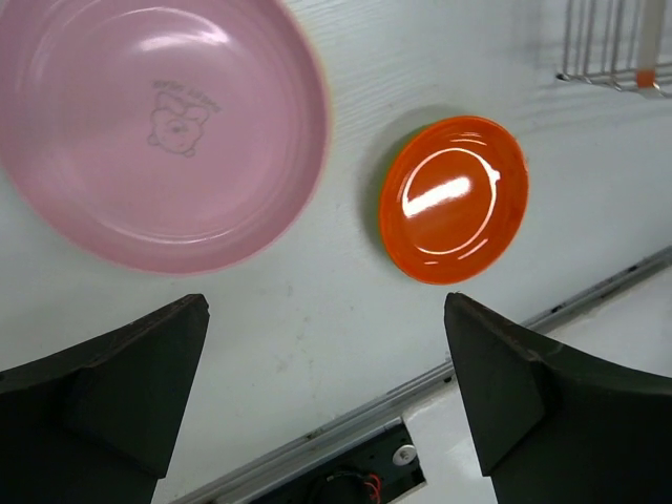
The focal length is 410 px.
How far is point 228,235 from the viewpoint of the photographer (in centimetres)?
30.9

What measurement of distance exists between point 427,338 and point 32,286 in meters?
0.351

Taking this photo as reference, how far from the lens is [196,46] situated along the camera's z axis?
0.274m

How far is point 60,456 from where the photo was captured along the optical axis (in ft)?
0.235

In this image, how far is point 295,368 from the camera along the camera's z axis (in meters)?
0.393

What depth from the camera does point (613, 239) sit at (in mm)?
467

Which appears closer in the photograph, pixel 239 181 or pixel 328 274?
pixel 239 181

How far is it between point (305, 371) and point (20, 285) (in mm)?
241

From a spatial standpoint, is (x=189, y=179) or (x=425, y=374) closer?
(x=189, y=179)

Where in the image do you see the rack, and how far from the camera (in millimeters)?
[609,47], 379 millimeters

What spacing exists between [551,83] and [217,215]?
32.0 cm

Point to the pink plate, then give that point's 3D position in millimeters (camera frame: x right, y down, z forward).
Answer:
(159, 126), at (-126, -92, 285)

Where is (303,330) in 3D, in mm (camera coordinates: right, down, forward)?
(-32, 67, 382)

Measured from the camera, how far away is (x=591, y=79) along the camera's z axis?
1.259ft

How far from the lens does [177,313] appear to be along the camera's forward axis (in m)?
0.123

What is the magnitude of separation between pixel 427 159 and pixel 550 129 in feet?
0.458

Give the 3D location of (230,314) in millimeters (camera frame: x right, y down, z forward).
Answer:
(-94, 49, 354)

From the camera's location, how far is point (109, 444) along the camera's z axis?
87mm

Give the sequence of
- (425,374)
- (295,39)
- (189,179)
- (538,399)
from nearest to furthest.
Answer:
(538,399) < (295,39) < (189,179) < (425,374)
